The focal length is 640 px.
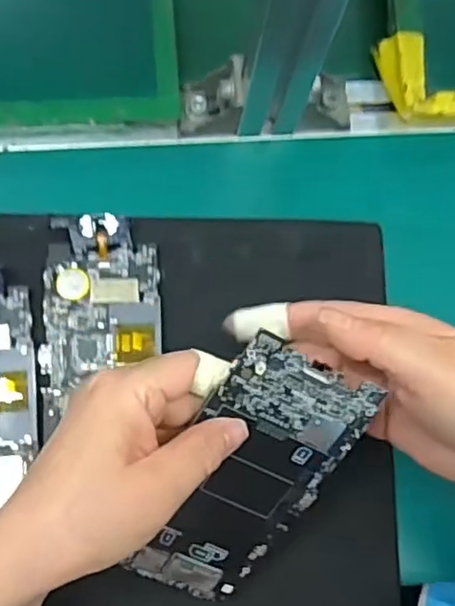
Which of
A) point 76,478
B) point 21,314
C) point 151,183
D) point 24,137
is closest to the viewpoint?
point 76,478

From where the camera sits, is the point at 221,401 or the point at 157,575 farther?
the point at 157,575

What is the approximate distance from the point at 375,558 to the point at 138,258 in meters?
0.235

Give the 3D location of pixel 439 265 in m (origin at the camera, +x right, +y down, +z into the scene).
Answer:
(0.382, -0.066, 1.201)

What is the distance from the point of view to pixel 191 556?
328 millimetres

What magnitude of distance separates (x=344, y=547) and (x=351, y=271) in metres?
0.173

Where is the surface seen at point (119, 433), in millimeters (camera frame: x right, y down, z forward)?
(-45, 54, 258)

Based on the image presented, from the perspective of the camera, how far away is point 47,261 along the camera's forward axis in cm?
39.9

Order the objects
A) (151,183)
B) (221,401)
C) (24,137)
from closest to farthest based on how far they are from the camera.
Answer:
1. (221,401)
2. (24,137)
3. (151,183)

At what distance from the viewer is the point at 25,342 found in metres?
0.386

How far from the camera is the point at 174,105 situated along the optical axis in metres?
0.437

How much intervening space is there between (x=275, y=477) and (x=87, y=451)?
0.341 ft

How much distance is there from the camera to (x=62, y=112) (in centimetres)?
42.7

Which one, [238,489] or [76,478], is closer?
[76,478]

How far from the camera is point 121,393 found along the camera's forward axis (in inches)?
10.39

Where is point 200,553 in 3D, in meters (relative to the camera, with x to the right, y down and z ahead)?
(-0.015, 0.133, 0.328)

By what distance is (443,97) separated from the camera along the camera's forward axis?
1.483 ft

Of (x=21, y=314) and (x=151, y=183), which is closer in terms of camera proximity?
(x=21, y=314)

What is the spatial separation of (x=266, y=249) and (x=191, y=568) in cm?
20.6

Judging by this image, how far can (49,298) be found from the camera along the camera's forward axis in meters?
0.396

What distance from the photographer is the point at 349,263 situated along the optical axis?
1.398 feet

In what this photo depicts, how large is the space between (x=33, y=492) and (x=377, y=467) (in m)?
0.215

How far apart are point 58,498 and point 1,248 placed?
20.7 centimetres
